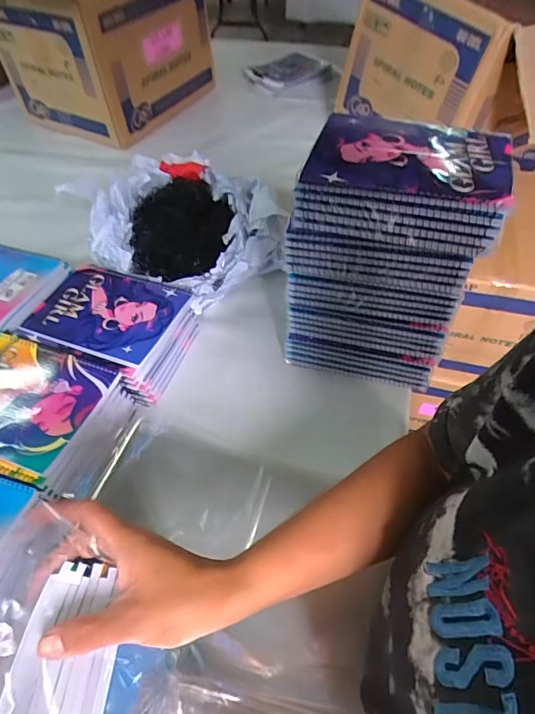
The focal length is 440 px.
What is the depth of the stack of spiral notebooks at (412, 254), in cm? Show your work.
Edge pixels: (415, 123), (417, 391)
Real size: about 34.1 cm
Size in pixels = sqrt((417 - 415)^2 + (391 - 123)^2) = 268 px
Depth = focal length * real size / size in pixels = 440 * 34.1 / 268 = 56.0 cm
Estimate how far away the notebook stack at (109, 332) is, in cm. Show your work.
Edge pixels: (57, 286), (184, 358)
Real size: about 21.4 cm
Size in pixels = sqrt((184 - 57)^2 + (358 - 286)^2) = 146 px
Depth = focal length * real size / size in pixels = 440 * 21.4 / 146 = 64.5 cm
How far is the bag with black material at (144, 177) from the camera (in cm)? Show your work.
Edge pixels: (56, 191), (272, 191)
Real size: about 37.5 cm
Size in pixels = 272 - 56 = 216 px
Depth = focal length * real size / size in pixels = 440 * 37.5 / 216 = 76.4 cm
